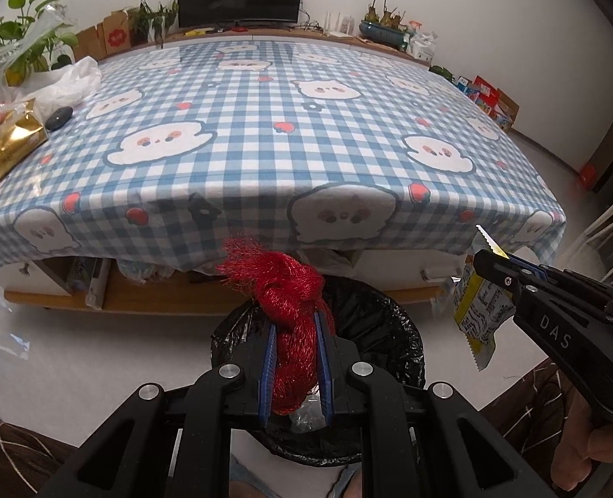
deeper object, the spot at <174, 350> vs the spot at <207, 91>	the spot at <174, 350>
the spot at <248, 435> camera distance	17.8 inches
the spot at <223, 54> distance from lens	16.8 inches
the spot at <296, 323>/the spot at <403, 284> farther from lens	the spot at <403, 284>
